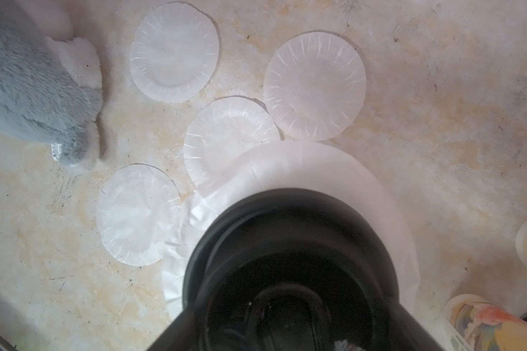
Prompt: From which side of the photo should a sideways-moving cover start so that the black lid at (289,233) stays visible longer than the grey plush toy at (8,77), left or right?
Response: Left

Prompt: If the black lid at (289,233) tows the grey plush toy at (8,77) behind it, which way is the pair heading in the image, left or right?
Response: Right

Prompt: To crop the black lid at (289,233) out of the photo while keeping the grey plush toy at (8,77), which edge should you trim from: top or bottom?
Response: Bottom

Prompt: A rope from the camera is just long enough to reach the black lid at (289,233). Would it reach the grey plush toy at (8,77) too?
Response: No

